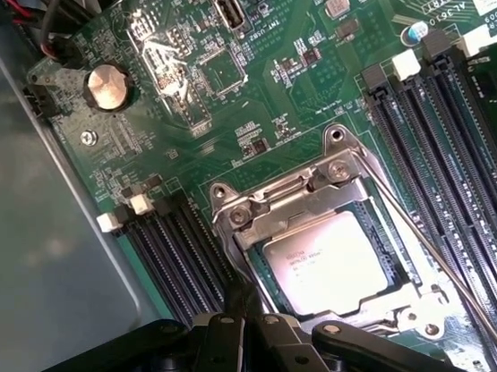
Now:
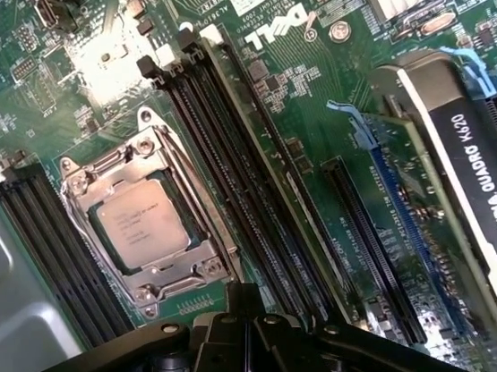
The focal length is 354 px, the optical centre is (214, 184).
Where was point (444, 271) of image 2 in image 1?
out of view
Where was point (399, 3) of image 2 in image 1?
out of view
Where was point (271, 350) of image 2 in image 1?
on the gripper
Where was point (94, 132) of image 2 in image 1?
[261, 154]
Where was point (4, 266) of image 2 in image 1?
[132, 311]
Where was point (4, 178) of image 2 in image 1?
[148, 209]
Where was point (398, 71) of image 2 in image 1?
out of view
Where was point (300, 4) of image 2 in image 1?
out of view
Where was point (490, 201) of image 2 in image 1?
out of view
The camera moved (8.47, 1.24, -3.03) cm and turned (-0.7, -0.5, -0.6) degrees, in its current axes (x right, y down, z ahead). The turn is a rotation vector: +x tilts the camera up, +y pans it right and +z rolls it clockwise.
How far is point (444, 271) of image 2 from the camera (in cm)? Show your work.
Match in image 1: out of view, so can't triangulate
Estimated depth: about 11.9 cm
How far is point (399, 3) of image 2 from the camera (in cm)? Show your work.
Match in image 1: out of view, so can't triangulate
Estimated depth: about 12.6 cm
